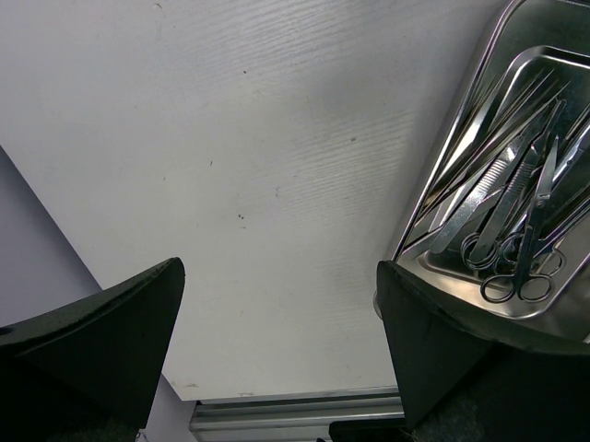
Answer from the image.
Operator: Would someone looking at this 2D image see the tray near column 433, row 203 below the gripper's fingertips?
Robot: no
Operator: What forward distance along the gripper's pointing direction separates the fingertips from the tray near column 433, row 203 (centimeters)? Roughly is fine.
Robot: 10 cm
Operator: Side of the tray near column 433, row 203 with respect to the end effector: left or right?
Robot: right
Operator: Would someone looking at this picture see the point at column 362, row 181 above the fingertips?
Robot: yes
